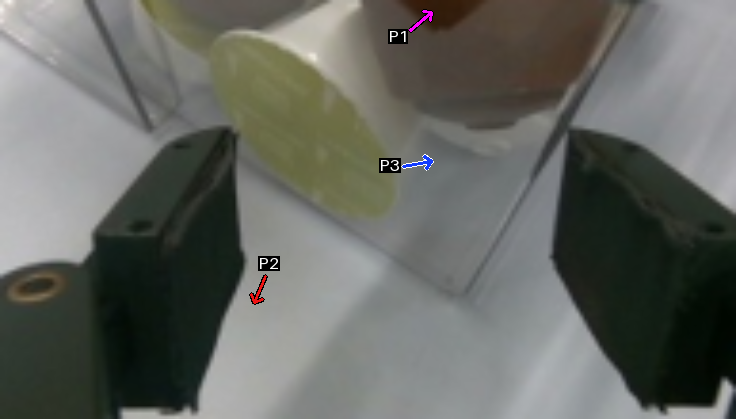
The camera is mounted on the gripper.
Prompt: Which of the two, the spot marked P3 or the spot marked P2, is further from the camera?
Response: spot marked P2

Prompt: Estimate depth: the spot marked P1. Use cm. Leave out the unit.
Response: 9

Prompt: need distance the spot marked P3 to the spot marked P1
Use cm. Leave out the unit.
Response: 3

